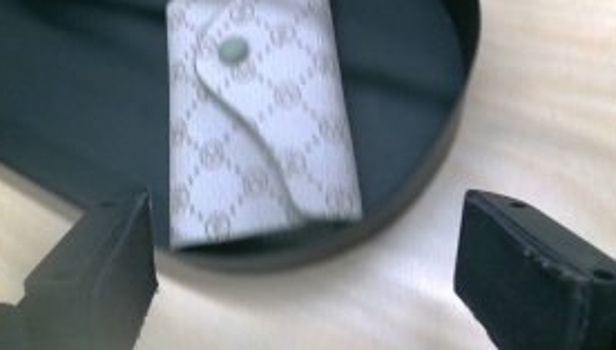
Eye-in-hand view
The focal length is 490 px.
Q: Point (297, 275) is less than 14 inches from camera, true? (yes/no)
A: yes
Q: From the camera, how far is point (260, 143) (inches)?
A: 6.0 inches
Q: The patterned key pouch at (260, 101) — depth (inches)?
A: 6.1 inches
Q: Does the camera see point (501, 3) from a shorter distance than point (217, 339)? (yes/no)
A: no
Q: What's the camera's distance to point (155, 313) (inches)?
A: 6.4 inches
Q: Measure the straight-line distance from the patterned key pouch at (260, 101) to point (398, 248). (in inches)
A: 2.6 inches
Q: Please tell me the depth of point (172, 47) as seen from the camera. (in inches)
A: 6.9 inches
